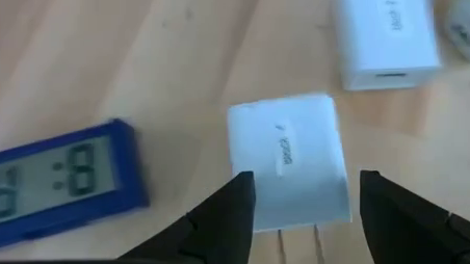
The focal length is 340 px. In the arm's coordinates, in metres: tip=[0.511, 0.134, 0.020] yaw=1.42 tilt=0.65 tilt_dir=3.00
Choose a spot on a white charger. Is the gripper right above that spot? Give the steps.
White charger: at (384, 20)
Spot straight below the gripper: (315, 189)
Error right in the image ≈ 0.028 m
Error up in the image ≈ 0.066 m
Image right, in the arm's axes = (cos(yaw), sin(yaw)) = (cos(1.42), sin(1.42)) = (0.150, 0.989)
Image up, in the arm's axes = (-sin(yaw), cos(yaw)) = (-0.989, 0.150)
Move = error right · image right + error up · image up = 0.028 · (0.150, 0.989) + 0.066 · (-0.989, 0.150) = (-0.061, 0.038) m
Target = tip + move = (0.511, 0.134) + (-0.061, 0.038) = (0.450, 0.172) m
Distance to move = √((-0.061)² + 0.038²) = 0.072 m
Lined up (within 0.02 m)? 0.072 ≥ 0.02, so no
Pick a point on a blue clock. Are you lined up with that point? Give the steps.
Blue clock: at (40, 187)
Spot straight below the gripper: (315, 189)
Error right in the image ≈ -0.100 m
Error up in the image ≈ 0.002 m
Image right, in the arm's axes = (cos(yaw), sin(yaw)) = (cos(1.42), sin(1.42)) = (0.150, 0.989)
Image up, in the arm's axes = (-sin(yaw), cos(yaw)) = (-0.989, 0.150)
Move = error right · image right + error up · image up = -0.100 · (0.150, 0.989) + 0.002 · (-0.989, 0.150) = (-0.017, -0.099) m
Target = tip + move = (0.511, 0.134) + (-0.017, -0.099) = (0.494, 0.035) m
Distance to move = √((-0.017)² + (-0.099)²) = 0.100 m
Lined up (within 0.02 m)? 0.100 ≥ 0.02, so no
